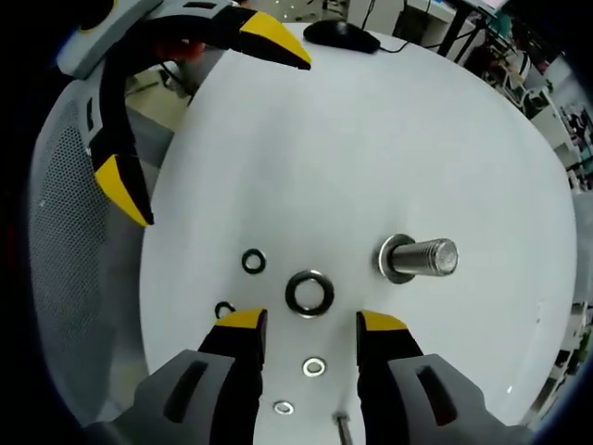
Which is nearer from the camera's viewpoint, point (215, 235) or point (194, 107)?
point (215, 235)

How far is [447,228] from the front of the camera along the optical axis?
0.464 feet

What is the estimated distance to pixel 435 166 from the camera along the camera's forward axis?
15.1 centimetres

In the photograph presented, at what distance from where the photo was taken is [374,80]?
17.1 cm

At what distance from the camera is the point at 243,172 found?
0.153m

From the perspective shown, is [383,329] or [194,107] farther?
[194,107]

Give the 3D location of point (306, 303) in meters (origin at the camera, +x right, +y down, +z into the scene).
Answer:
(0.002, 0.055, 0.135)

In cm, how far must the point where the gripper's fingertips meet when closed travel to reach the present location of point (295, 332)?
2.1

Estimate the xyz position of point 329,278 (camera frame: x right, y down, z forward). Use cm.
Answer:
(1.9, 3.7, 13.8)

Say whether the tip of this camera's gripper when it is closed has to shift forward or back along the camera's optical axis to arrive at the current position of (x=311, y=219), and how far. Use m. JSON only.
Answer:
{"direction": "forward", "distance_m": 0.020}

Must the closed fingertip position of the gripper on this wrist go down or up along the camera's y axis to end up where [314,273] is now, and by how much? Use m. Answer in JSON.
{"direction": "up", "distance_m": 0.029}

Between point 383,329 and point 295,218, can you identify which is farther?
point 295,218

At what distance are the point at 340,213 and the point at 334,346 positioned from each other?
0.335 feet

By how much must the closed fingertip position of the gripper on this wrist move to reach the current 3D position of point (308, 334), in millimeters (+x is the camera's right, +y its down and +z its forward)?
(-1, 18, 6)

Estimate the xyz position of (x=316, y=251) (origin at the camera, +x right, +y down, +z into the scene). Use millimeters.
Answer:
(9, 18, 141)

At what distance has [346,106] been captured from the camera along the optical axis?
16.3 centimetres

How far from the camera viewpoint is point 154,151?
0.520 ft

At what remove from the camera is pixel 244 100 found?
0.169m

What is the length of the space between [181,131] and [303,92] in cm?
13.8

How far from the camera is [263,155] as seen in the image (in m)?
0.156

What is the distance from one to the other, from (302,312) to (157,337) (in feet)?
0.493

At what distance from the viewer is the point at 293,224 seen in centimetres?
14.5

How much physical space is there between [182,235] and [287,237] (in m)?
0.093

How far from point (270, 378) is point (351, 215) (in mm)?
149

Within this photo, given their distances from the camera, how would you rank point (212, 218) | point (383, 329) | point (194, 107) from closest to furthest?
point (383, 329) → point (212, 218) → point (194, 107)

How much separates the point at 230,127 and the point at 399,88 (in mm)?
196

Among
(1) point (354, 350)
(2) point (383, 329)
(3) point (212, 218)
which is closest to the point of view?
(2) point (383, 329)
